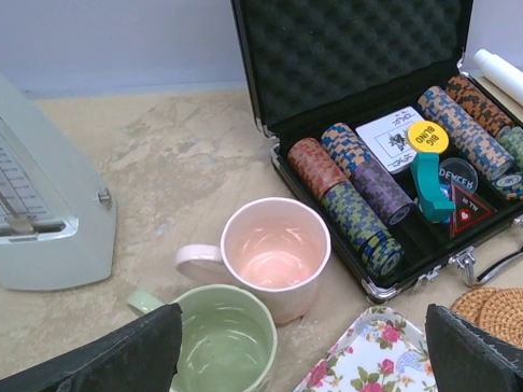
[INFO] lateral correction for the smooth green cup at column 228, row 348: left
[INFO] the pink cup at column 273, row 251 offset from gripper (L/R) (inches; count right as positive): -1.6
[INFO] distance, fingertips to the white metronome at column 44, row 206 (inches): 11.2
